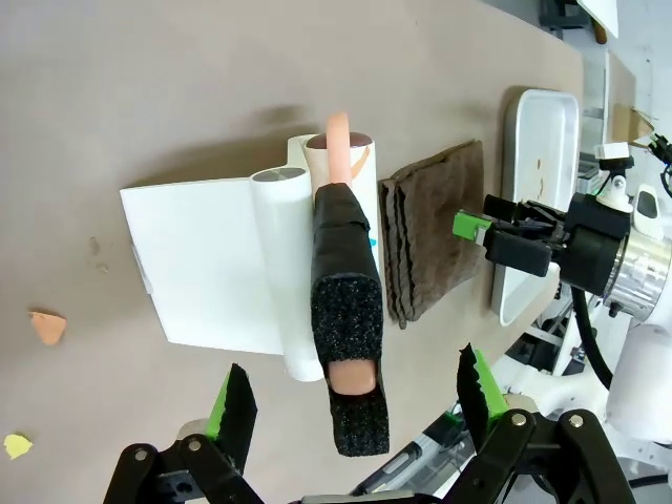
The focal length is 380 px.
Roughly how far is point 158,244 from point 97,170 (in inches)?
2.12

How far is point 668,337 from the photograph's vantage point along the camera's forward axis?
250 mm

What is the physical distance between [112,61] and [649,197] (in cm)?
42.1

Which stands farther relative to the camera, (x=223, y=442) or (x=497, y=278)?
(x=497, y=278)

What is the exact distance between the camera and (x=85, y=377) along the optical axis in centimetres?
19.3

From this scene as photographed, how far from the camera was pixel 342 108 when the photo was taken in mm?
264

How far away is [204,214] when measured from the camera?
0.177 metres

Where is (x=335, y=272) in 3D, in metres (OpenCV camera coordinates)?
(-0.002, 0.000, 0.102)

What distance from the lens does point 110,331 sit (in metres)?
0.199

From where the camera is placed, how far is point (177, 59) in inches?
6.91

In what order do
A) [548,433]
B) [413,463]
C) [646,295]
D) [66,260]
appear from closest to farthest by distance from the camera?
[548,433], [66,260], [646,295], [413,463]

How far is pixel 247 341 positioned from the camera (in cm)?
21.0

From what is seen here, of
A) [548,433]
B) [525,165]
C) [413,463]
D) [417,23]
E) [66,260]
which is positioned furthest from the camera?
[413,463]

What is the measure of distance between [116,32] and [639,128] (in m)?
2.085

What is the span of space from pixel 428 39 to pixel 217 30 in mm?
206

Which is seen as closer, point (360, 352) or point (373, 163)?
point (360, 352)

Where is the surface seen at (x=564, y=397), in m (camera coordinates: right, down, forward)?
(0.532, 0.302, 0.771)

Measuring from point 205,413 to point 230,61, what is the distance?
0.249 meters

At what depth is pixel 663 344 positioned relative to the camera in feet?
0.833

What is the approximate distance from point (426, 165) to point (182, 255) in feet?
0.803

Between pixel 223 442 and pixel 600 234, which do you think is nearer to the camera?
pixel 223 442

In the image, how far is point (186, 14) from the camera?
0.548ft

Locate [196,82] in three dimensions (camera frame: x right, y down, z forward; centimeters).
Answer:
(-8.4, -10.9, 18.8)
